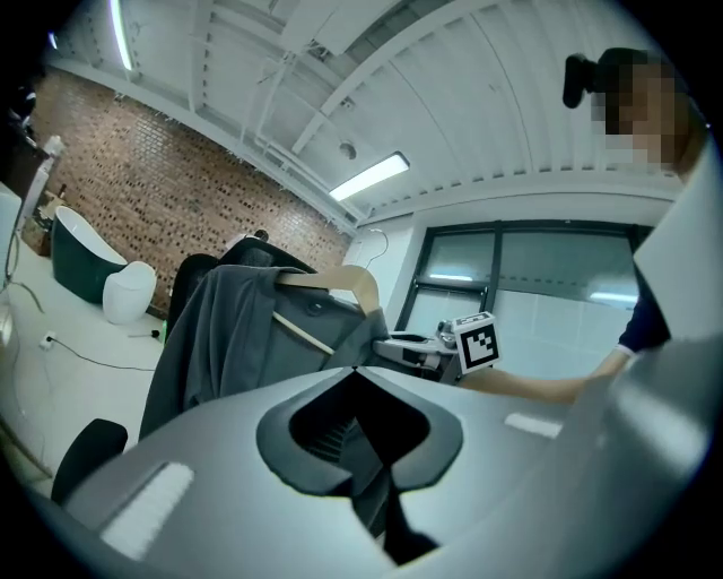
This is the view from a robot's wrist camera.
How far into the scene is the point at 496,287, counting from the camera? Give it in feet. Round it. 5
need distance the point at 421,287 to the point at 282,149
Give it in feet. Round it. 8
Is the point at 281,215 more than 4 ft from where the picture was taken? (Y/N) Y
Judging from the image, how far is the point at 496,287 from the point at 418,141? Give it in feet. Round it. 5
Verify: the point at 418,141 has smaller depth from the camera than the point at 282,149. (Y/N) Y
